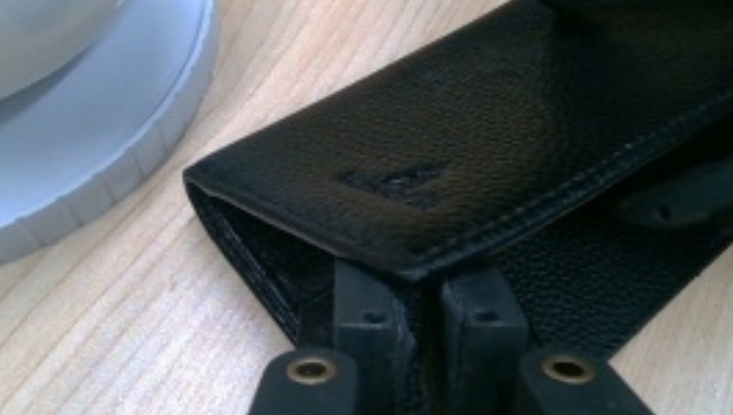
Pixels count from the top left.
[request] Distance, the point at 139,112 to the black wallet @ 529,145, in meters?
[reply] Around 0.100 meters
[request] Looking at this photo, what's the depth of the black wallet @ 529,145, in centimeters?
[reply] Around 10.9 centimeters
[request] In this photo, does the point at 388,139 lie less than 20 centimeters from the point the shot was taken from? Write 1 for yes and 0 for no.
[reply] 1
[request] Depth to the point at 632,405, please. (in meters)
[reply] Around 0.065 meters
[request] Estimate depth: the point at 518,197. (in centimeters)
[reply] Around 9.5 centimeters
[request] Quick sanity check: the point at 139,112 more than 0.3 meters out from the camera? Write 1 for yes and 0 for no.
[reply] 0
